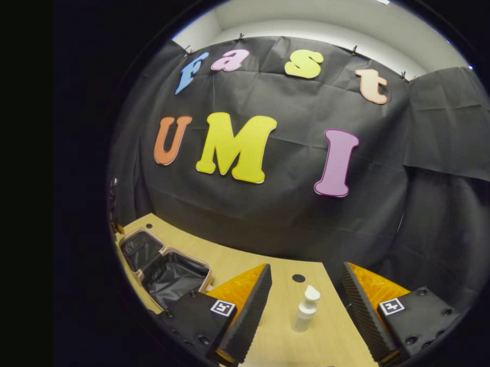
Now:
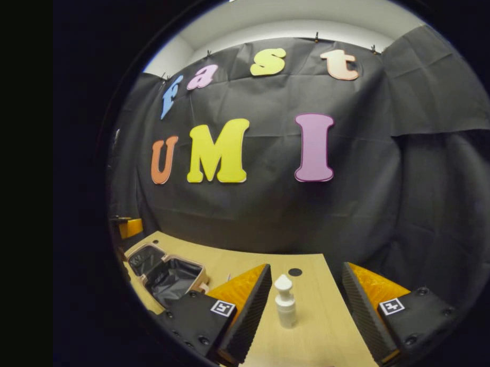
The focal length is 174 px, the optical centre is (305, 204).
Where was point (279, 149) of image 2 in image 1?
[303, 158]
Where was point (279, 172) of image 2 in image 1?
[299, 181]
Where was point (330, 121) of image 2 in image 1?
[356, 142]
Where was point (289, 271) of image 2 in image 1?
[293, 277]
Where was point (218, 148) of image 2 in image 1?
[238, 142]
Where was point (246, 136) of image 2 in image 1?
[270, 137]
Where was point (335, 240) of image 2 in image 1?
[336, 251]
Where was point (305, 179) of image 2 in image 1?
[323, 192]
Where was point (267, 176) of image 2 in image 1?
[287, 183]
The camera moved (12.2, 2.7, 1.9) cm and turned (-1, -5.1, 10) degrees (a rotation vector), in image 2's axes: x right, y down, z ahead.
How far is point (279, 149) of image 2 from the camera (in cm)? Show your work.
In image 1: (303, 158)
Lens distortion: too large to triangulate
Depth by eye ≈ 69.2 cm
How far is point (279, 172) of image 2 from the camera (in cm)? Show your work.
In image 1: (299, 181)
Lens distortion: too large to triangulate
Depth by eye ≈ 71.0 cm
